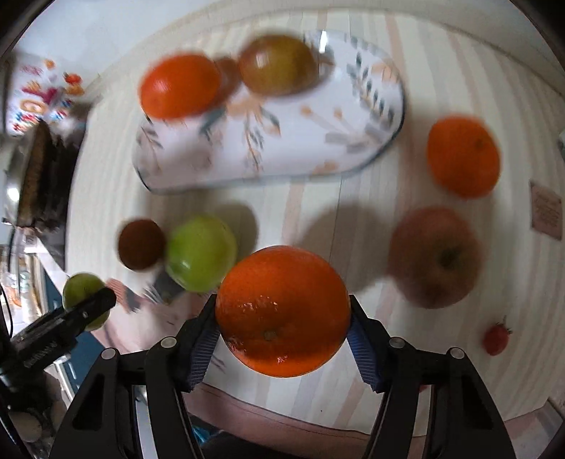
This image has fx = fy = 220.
(1) distance from the surface at [441, 300] to the surface at [272, 58]? Give it in inches. Digits only.
Solution: 7.5
(2) nearer the camera? the surface at [441, 300] or the surface at [366, 348]
Solution: surface at [366, 348]
(3) In this picture, how far from the camera is the surface at [358, 256]? Give it in inches. Digits only.
Solution: 6.3
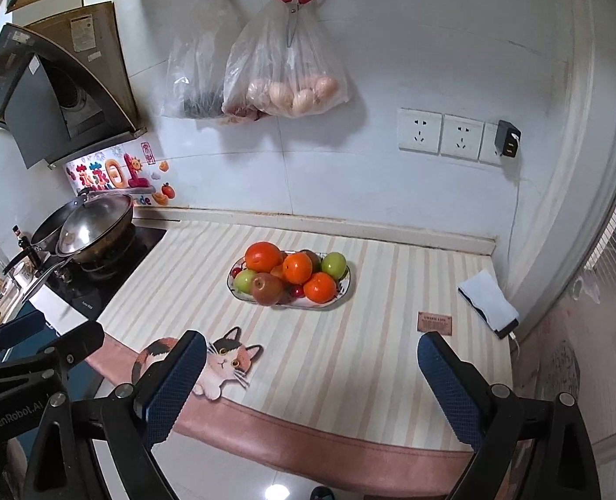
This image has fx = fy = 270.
(4) distance from the surface at [354, 406] to the surface at [237, 190]? Give it in inches. Digits only.
Solution: 24.3
(5) nearer the camera? the surface at [237, 190] or the surface at [457, 297]
Solution: surface at [457, 297]
(6) In this picture, how far from the camera is the surface at [147, 331]? Give it in inches. Digits only.
Solution: 21.4
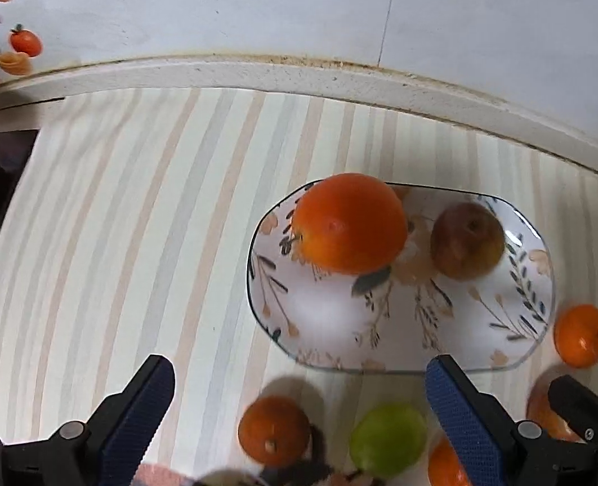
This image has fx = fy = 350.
(7) distance from the surface at [166, 399] to the surface at [91, 190]? Give it in inches. Digits only.
Solution: 12.7
(8) In this picture, how far from the camera is the surface at [369, 275]? Give it in inches. Digits only.
Solution: 11.4
